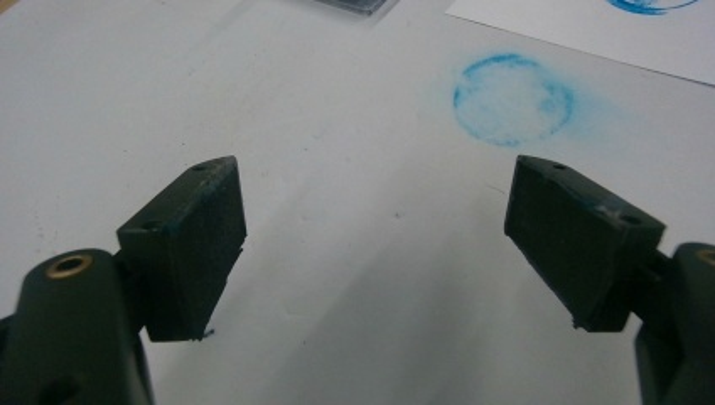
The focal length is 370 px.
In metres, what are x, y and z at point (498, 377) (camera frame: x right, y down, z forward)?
(0.041, 0.050, 0.103)

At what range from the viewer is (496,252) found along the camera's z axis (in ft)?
0.39

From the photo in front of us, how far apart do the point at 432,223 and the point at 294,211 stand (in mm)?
54

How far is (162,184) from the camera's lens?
0.17 metres

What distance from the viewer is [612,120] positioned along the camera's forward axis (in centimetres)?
13.3

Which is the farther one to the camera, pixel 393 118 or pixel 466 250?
pixel 393 118

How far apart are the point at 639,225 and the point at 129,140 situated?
21.1 cm

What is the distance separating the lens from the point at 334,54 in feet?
0.60

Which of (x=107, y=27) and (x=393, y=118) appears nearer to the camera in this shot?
(x=393, y=118)

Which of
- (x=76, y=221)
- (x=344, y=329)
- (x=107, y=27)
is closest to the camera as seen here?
(x=344, y=329)

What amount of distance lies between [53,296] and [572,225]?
0.10 m

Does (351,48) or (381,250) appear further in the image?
(351,48)

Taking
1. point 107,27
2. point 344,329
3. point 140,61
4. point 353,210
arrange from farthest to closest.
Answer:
point 107,27
point 140,61
point 353,210
point 344,329

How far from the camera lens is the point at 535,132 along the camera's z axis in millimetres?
138

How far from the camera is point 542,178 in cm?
8.7

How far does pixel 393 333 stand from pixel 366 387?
1.8 centimetres

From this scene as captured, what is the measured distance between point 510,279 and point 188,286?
93mm

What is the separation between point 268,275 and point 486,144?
0.10m

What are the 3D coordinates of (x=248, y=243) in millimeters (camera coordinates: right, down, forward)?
(-42, 16, 142)

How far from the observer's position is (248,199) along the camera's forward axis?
0.15 m

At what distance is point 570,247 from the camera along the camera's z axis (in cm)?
7.9

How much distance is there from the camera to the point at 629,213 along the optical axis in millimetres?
71

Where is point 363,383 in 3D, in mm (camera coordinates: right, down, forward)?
(2, 55, 110)
